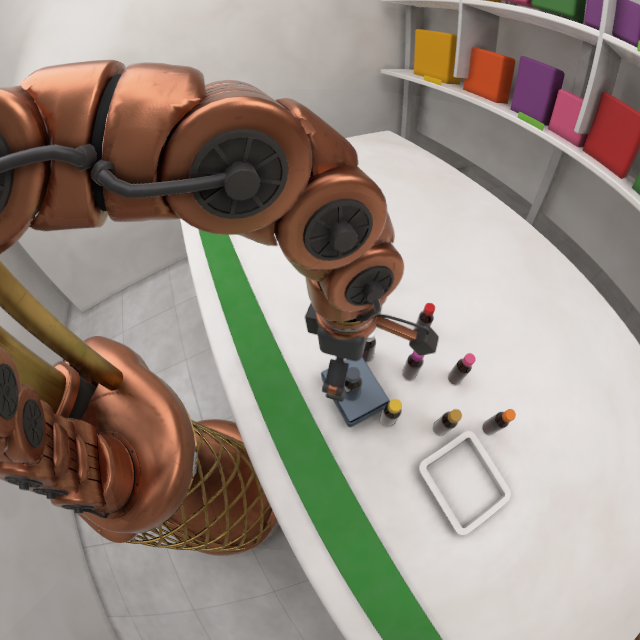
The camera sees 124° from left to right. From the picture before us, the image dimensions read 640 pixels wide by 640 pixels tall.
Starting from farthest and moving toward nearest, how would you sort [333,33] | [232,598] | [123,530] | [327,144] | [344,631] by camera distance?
[333,33] → [232,598] → [123,530] → [344,631] → [327,144]

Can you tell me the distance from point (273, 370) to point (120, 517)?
44.2cm

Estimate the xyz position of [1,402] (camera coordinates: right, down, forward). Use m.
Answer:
(-0.297, 0.077, 0.150)

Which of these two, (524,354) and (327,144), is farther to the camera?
(524,354)

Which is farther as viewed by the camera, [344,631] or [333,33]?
[333,33]

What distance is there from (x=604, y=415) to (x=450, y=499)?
1.549 feet

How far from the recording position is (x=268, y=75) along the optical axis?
3.905 feet

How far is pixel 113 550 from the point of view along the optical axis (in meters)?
0.863

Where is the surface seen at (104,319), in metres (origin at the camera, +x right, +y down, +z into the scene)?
(-1.480, -0.003, 1.650)

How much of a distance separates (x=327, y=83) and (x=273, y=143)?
1.814 metres

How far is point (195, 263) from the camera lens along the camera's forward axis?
819 millimetres

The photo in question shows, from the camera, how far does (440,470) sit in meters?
0.466

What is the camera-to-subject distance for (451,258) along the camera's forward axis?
0.755 m

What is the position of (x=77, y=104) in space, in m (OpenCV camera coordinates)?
(-0.099, -0.088, 0.067)

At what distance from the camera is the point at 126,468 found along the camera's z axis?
1.293 ft

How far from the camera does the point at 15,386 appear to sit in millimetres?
181

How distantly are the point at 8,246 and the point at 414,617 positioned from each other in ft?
2.271

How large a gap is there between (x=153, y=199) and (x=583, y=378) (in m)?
0.863

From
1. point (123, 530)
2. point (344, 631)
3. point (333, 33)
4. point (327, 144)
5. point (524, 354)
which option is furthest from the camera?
point (333, 33)

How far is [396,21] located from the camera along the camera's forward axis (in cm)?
109.9

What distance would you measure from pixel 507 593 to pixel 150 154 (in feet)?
2.468

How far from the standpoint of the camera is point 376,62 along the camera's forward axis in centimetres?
132.0

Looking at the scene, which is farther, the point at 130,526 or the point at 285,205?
the point at 130,526
